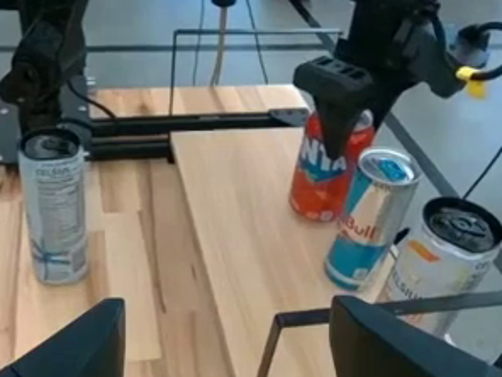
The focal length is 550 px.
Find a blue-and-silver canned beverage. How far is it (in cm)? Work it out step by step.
Position in the image: (53, 153)
Endpoints: (26, 208), (83, 205)
Size in the image = sqrt((83 - 26)^2 + (208 - 205)^2) = 57 px
Real size: about 5.2 cm
Distance from the camera = focal length * real size / size in the image = 550 * 5.2 / 57 = 50.2 cm
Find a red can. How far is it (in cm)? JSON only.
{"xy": [319, 175], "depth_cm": 54.0}
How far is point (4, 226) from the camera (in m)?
0.63
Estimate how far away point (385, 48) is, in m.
0.45
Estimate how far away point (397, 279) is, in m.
0.41
